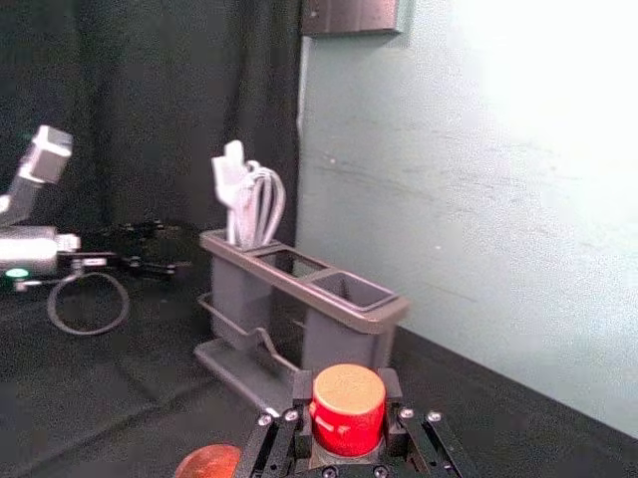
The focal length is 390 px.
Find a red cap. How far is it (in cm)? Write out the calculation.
Location: (348, 410)
Opposite edges: (310, 407), (385, 412)
Size in pixels = sqrt((385 - 310)^2 + (412 - 407)^2) = 75 px
Real size: about 2.5 cm
Distance = focal length * real size / size in pixels = 390 * 2.5 / 75 = 13.0 cm
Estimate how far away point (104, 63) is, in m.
0.785
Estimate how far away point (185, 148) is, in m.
0.952
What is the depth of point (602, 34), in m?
0.622
